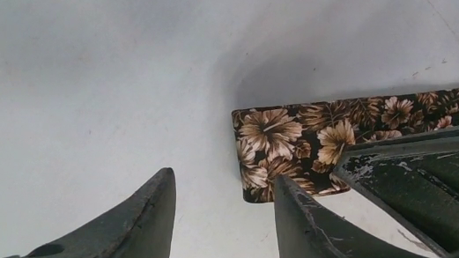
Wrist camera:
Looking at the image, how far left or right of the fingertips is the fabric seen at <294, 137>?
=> right by 36 millimetres
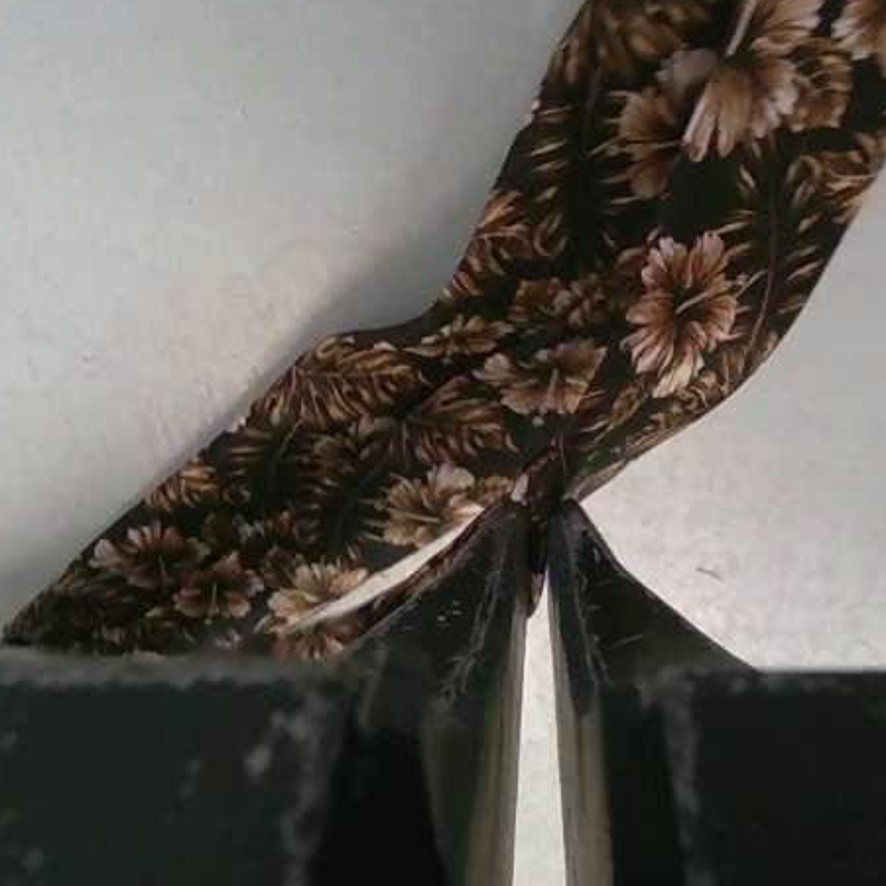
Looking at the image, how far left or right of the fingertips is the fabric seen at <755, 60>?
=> right by 36 millimetres
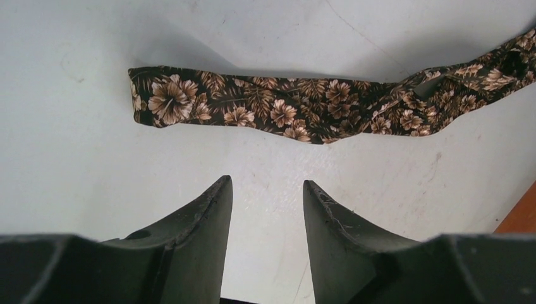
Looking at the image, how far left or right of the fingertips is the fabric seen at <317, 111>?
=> right by 47 millimetres
